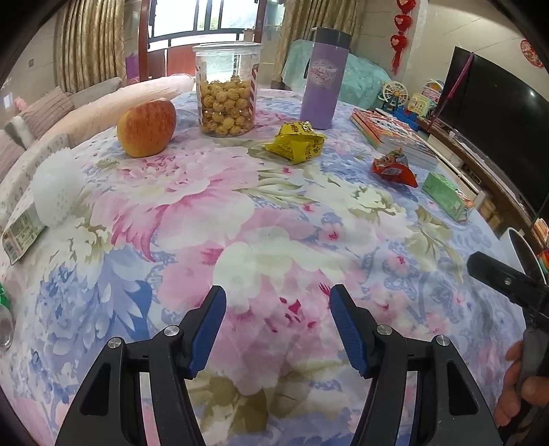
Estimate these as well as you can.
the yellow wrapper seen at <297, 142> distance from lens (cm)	24
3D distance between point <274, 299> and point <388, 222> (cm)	15
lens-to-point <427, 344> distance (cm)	7
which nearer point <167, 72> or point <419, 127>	point <419, 127>
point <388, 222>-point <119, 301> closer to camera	point <119, 301>
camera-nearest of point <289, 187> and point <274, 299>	point <274, 299>
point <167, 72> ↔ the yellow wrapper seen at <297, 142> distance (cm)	361
